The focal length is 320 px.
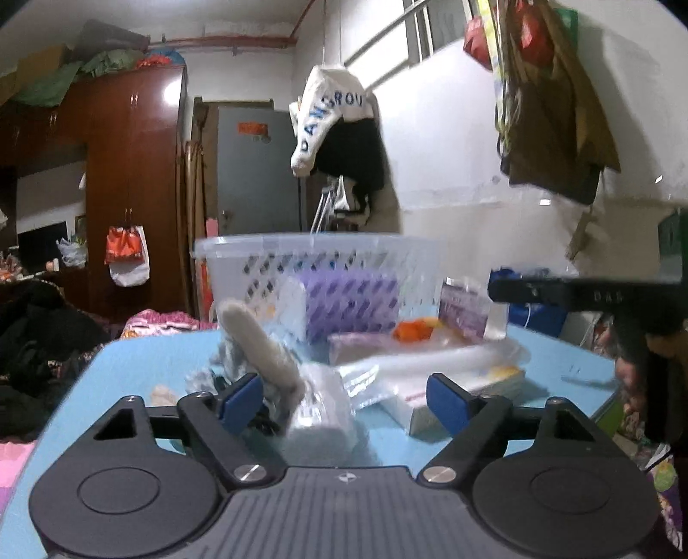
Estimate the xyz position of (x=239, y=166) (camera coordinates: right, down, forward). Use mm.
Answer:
(-912, -1206, 2498)

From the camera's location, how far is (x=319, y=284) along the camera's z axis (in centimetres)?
32.1

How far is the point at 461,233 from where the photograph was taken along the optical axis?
1102 millimetres

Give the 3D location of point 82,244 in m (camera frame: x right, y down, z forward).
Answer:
(-2.122, -0.500, 1.924)

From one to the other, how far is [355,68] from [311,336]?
6.262 feet

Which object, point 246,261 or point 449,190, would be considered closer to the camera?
point 246,261

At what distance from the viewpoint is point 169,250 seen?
215.2cm

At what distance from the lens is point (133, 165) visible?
1.87 metres

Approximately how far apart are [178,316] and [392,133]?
50.86 inches

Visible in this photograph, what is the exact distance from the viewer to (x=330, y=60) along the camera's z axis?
72.74 inches

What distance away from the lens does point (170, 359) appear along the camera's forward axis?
1.093ft

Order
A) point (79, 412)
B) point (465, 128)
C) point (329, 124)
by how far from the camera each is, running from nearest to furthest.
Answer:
point (79, 412) < point (465, 128) < point (329, 124)

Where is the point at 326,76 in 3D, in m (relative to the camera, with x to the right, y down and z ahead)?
(-0.086, -1.103, 1.256)

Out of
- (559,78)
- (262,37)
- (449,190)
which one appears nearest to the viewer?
(559,78)

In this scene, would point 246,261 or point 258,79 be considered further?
point 258,79

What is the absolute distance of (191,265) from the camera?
243.1cm

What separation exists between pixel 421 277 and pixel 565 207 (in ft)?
2.17

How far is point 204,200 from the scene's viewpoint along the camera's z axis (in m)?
2.54

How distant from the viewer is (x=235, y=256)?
0.28 meters

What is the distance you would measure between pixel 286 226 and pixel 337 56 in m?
1.56

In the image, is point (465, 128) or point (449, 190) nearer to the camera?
point (465, 128)

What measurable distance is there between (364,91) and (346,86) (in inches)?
5.54

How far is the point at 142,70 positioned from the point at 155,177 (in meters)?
0.99
